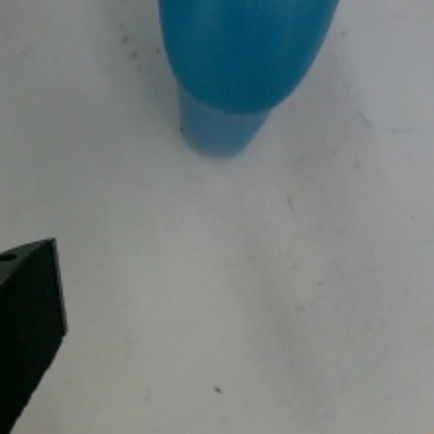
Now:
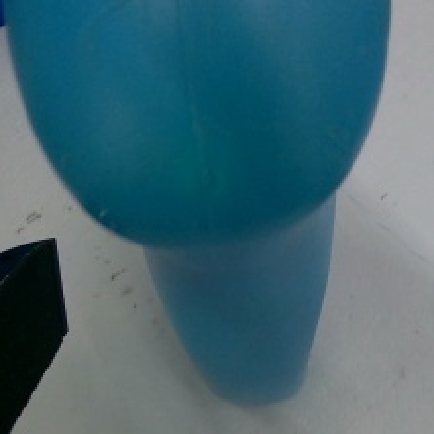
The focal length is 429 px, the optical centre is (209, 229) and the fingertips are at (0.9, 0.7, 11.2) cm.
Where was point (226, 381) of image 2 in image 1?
[196, 139]
